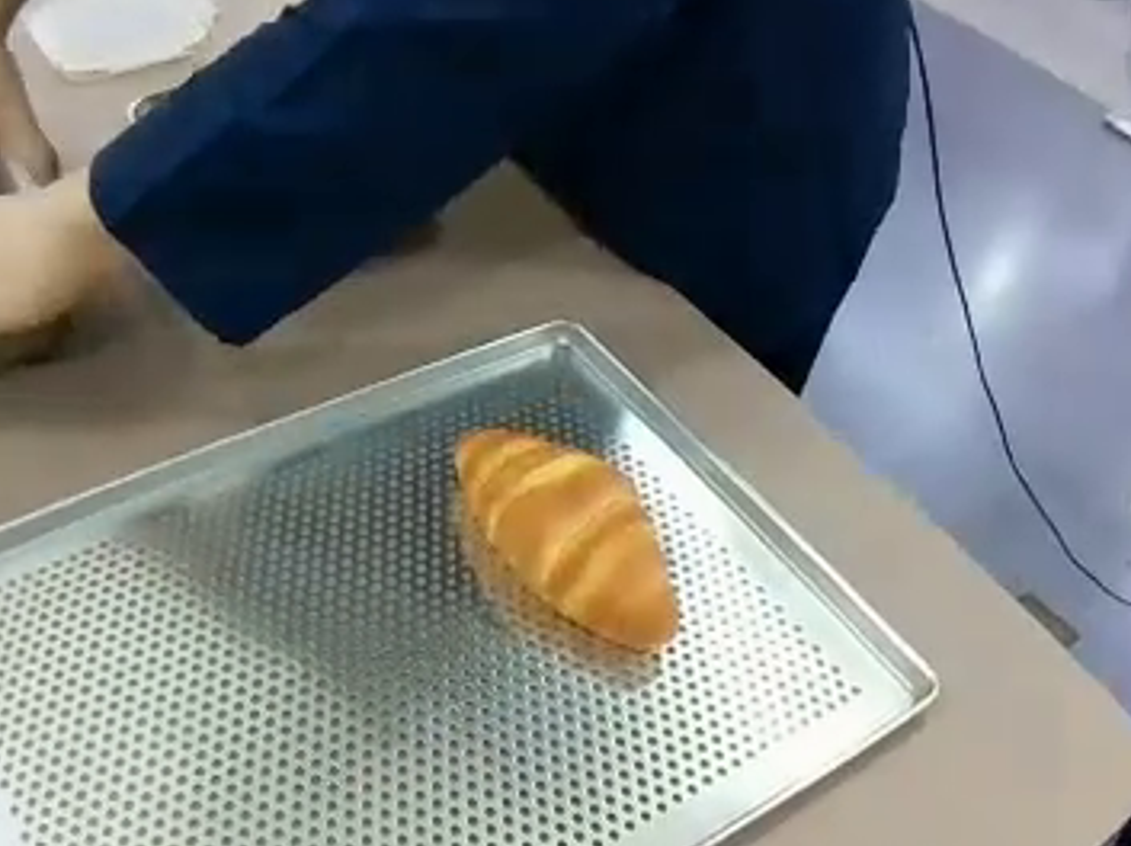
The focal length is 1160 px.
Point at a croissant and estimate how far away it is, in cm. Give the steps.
Location: (568, 536)
Opposite edges: (523, 580), (629, 481)
Apparent span = √((629 − 523)² + (580 − 481)²) = 145 px
Actual span ≈ 6.5 cm
Depth = focal length × actual span ÷ apparent span = 1160 × 6.5 ÷ 145 = 52.0 cm
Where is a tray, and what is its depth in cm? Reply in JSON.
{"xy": [171, 735], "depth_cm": 47.2}
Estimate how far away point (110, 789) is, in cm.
45.3
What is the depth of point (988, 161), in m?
2.69
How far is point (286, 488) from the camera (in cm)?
56.9
